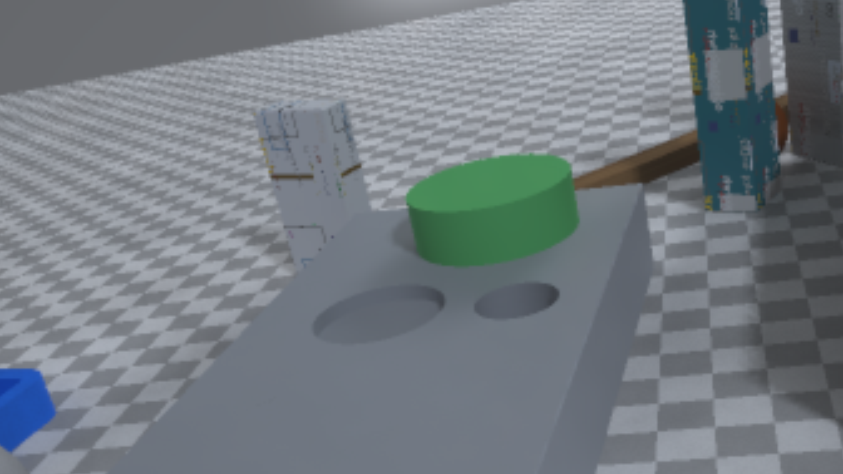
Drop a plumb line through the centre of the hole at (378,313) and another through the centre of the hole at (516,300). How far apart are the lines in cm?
4 cm
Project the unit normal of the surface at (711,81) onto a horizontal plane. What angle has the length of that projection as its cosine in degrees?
0°
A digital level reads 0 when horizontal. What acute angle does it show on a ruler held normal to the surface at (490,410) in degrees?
90°
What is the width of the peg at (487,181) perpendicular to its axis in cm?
5 cm
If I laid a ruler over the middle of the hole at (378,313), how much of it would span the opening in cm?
4 cm
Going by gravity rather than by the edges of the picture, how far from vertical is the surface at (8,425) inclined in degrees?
0°
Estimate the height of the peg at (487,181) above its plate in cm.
2 cm
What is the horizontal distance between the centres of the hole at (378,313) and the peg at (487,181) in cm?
6 cm
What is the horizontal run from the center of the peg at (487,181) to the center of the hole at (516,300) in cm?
6 cm
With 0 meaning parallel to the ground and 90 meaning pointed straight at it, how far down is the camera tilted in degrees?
19°
